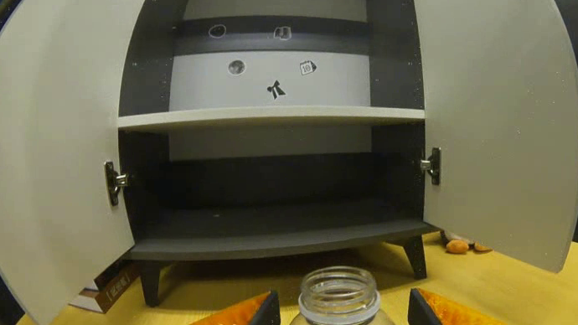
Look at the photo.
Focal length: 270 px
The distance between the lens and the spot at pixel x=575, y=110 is 123 millimeters.
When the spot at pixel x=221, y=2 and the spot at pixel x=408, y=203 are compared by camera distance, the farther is the spot at pixel x=221, y=2.
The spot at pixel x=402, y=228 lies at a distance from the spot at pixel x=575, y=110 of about 303 millimeters.
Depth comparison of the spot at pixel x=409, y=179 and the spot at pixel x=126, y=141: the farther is the spot at pixel x=409, y=179.
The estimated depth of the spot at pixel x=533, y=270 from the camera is 311 millimeters.
